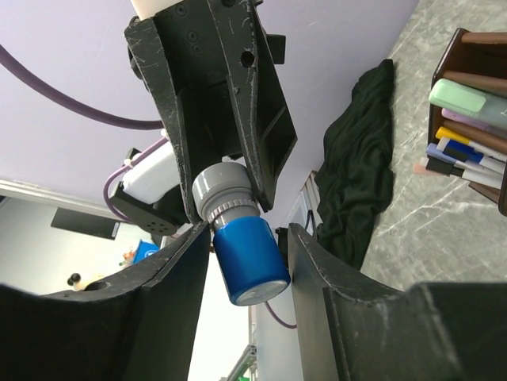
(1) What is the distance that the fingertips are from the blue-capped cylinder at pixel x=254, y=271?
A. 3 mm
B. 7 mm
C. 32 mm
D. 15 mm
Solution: C
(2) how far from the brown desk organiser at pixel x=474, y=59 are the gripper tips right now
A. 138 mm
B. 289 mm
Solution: B
